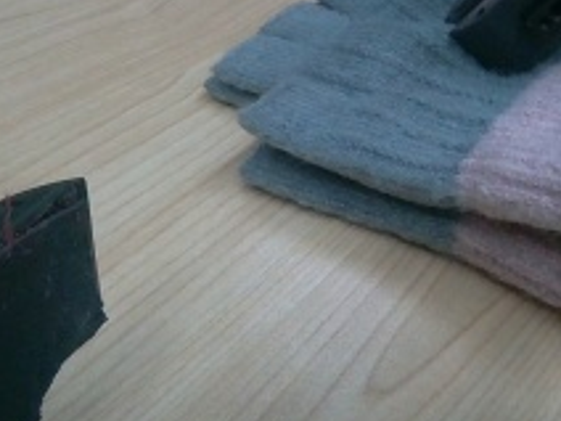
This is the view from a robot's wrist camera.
Check the photo: how much farther is point (160, 62) than point (551, 173) in mm? Answer: 102 mm.
how far past point (419, 387) is point (160, 109), depth-wise
Measure in mm. Answer: 75 mm.
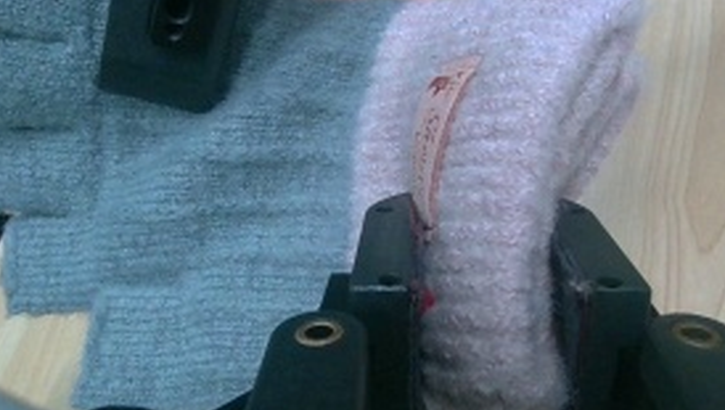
Check the photo: how much farther is point (72, 210) than point (406, 326) in mm? Answer: 86 mm.
how far past point (398, 400) is point (305, 123), depth-wise
Measure in mm. Answer: 66 mm.
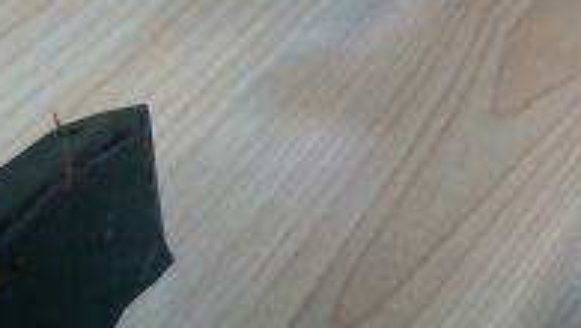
Check the photo: how much farther is point (469, 246) than point (61, 257) in mm? Answer: 57 mm.
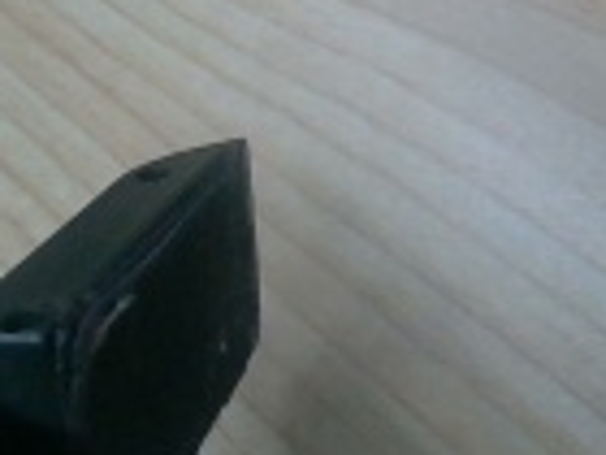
Check the photo: how much farther is point (413, 249) than point (214, 318) in mm? Answer: 29 mm.
